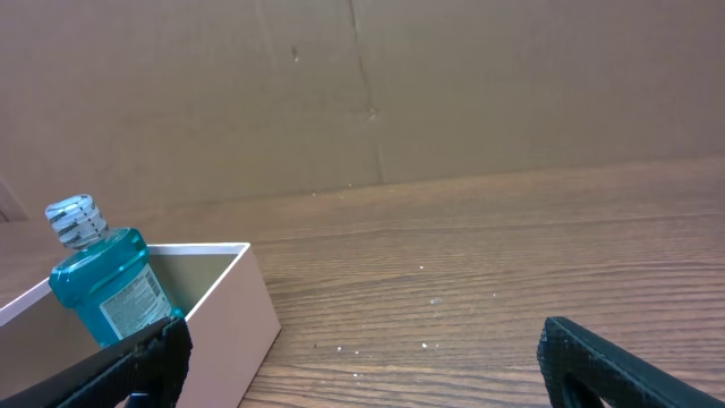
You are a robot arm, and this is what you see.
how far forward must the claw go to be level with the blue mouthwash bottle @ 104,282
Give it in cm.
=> 16.5 cm
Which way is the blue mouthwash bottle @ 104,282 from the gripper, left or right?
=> left
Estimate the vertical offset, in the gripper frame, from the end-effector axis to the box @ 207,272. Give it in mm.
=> down 136 mm
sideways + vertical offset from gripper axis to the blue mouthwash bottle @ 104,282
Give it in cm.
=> left 20.4 cm; down 10.8 cm
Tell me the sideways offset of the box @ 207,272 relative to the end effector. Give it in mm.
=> left 147 mm
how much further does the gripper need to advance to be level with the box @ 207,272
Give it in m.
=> 0.220 m
